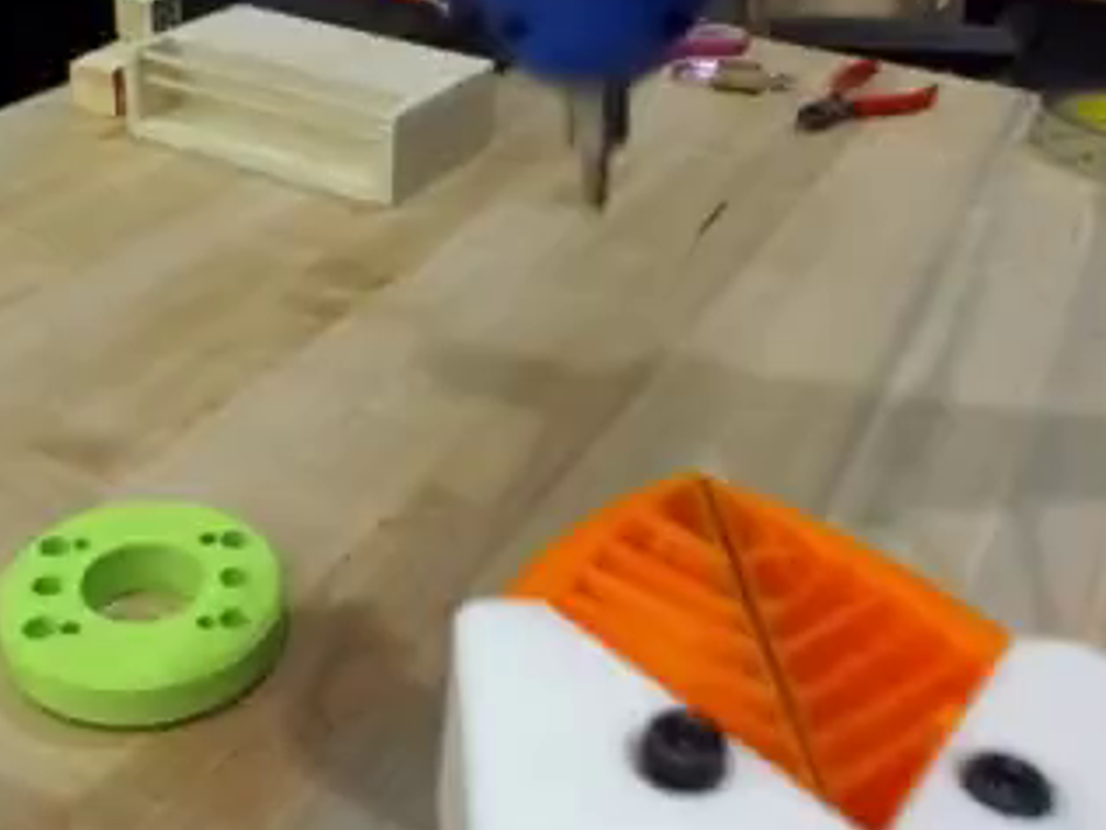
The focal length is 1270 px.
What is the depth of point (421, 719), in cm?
37.9
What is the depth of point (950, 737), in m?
0.121
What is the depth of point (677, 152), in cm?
76.7
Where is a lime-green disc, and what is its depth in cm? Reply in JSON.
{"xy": [138, 611], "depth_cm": 40.7}
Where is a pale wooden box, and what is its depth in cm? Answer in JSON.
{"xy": [302, 103], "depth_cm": 69.7}
